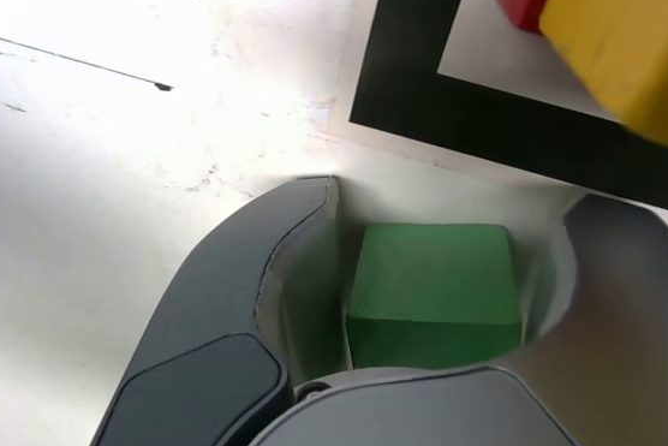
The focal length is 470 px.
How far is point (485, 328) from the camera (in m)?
0.107
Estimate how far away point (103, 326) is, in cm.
19.8
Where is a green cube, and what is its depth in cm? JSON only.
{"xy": [435, 303], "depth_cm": 11.2}
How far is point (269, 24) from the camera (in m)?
0.115
